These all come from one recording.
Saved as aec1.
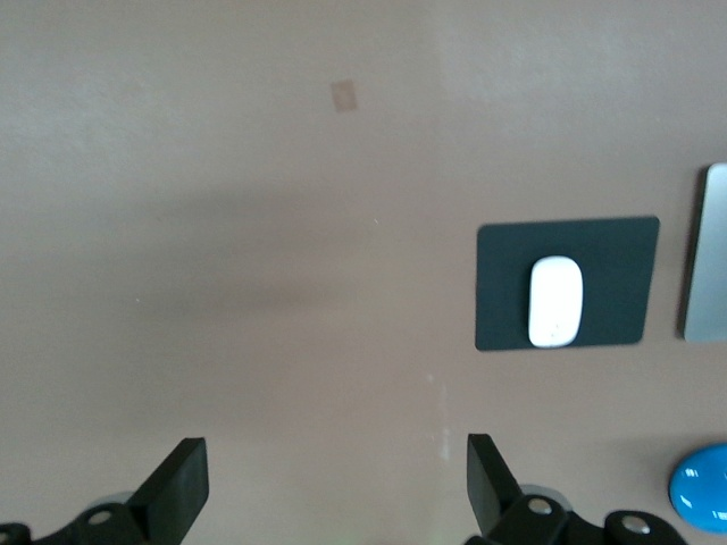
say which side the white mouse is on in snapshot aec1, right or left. right
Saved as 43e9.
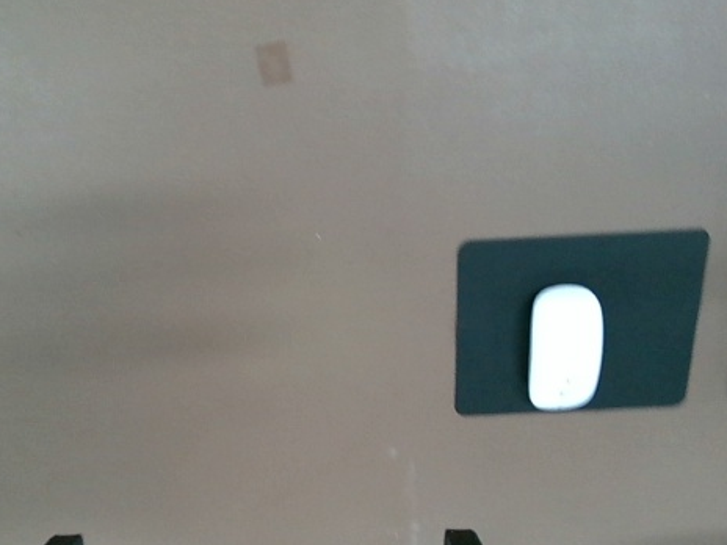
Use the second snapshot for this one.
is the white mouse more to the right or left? right
